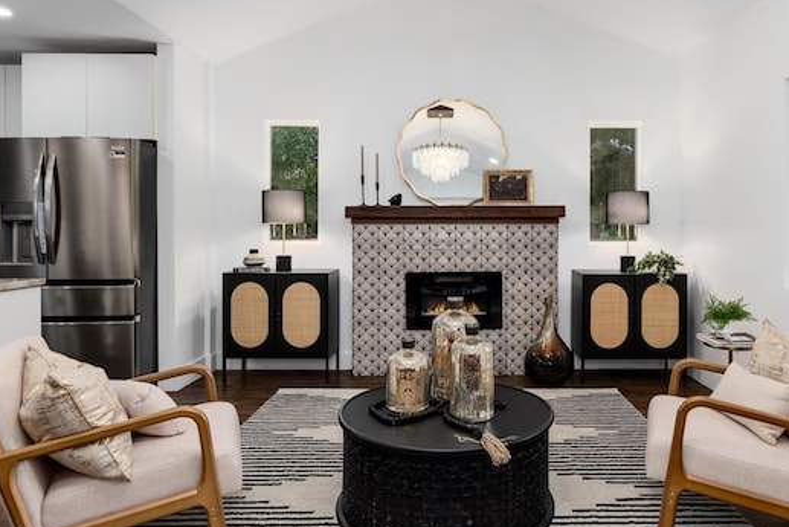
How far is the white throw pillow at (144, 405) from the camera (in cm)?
217.4
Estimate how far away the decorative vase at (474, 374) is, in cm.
227.9
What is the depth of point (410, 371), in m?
2.350
